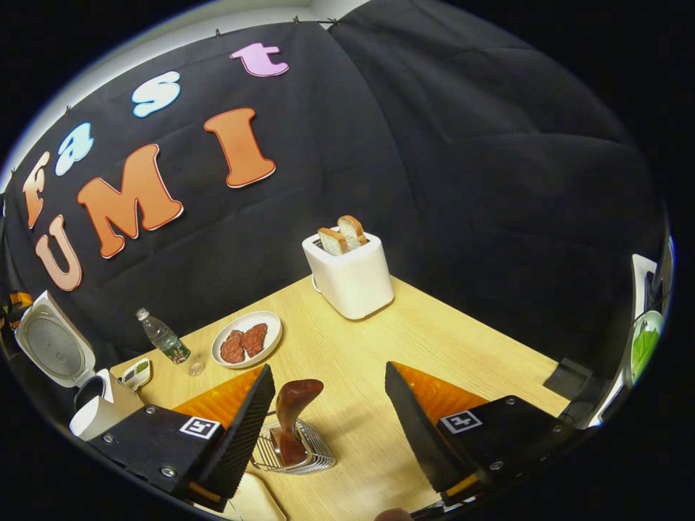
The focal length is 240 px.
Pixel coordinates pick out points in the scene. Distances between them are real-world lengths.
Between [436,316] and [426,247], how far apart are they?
20.91 inches

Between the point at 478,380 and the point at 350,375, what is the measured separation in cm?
20.5

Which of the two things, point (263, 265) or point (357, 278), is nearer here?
point (357, 278)

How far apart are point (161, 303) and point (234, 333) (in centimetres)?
34.3

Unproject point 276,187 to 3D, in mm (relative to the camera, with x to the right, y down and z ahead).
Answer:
(-217, -259, 669)

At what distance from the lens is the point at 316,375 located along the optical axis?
35.5cm

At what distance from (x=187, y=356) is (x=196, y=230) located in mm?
420

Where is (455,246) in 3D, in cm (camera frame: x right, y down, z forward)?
(38.9, -5.8, 77.1)

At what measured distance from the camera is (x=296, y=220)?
73.1 centimetres

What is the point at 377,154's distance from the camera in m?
0.760

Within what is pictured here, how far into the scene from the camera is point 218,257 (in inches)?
25.66

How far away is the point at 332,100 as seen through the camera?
630mm

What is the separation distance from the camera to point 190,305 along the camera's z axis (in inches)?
25.16

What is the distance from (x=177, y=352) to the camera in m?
0.380

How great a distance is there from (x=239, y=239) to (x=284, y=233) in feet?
0.483

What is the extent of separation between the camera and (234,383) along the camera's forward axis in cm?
10.4

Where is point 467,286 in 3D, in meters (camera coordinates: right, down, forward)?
(0.458, 0.110, 0.798)

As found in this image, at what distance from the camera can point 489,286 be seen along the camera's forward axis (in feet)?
2.329

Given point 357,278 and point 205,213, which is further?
point 205,213

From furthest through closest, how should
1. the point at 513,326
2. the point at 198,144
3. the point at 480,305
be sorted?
the point at 480,305 > the point at 513,326 > the point at 198,144

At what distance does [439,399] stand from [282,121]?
813 millimetres

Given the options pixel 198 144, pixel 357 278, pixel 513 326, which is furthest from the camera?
pixel 513 326

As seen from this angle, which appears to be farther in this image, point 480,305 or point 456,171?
point 480,305
